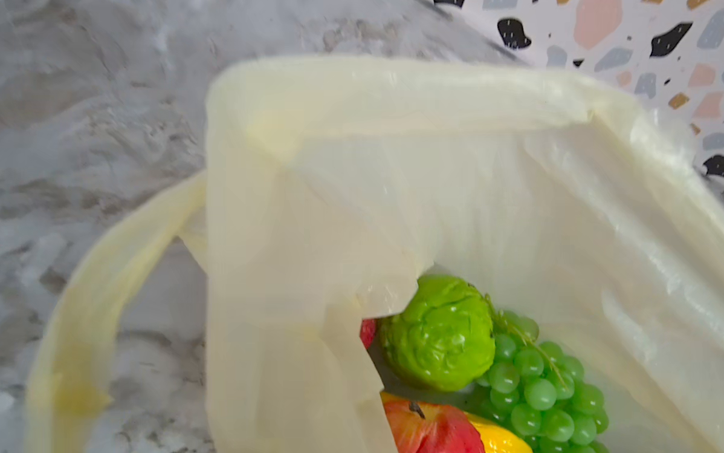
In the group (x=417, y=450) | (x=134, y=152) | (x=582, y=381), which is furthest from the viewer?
(x=134, y=152)

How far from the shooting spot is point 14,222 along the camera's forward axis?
0.715 feet

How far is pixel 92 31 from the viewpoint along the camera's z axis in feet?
0.922

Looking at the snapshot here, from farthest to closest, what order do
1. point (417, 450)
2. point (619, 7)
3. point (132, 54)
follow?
point (619, 7) > point (132, 54) > point (417, 450)

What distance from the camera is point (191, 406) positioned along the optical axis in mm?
211

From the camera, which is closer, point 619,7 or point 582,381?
point 582,381

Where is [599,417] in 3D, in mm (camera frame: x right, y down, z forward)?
(145, 109, 230)

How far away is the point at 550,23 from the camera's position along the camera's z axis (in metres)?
0.491

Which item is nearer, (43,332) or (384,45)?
(43,332)

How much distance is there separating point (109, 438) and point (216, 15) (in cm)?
27.5

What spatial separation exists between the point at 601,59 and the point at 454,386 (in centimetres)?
46.2

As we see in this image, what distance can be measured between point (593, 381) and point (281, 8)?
0.347 meters

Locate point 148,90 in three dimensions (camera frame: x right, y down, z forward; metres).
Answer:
(-0.135, -0.078, 0.280)

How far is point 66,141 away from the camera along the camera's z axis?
0.245 meters

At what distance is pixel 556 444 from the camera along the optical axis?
0.227 metres

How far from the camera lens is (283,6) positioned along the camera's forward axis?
361 millimetres

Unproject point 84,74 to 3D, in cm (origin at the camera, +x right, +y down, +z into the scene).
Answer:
(-16.6, -8.2, 26.6)

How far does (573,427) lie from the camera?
0.735 ft

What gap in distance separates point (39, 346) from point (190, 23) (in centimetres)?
22.2

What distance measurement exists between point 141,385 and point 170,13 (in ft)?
0.781

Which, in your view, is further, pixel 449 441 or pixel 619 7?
pixel 619 7

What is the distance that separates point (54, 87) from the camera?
0.839 feet

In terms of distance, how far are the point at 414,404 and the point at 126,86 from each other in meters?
0.251
